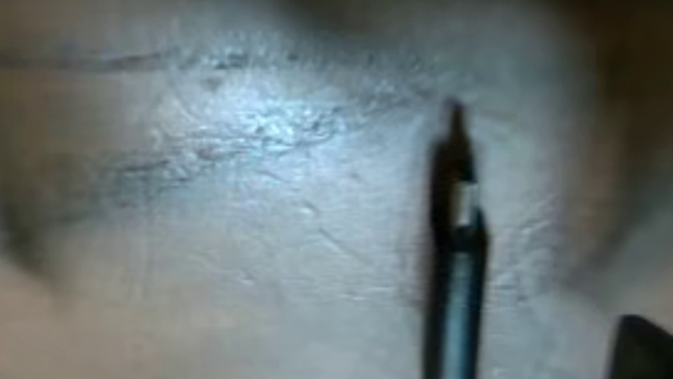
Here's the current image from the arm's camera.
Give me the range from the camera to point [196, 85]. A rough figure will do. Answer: about 9 cm
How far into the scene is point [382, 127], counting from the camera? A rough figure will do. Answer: about 9 cm
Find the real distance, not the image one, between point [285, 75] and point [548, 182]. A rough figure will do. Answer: about 3 cm
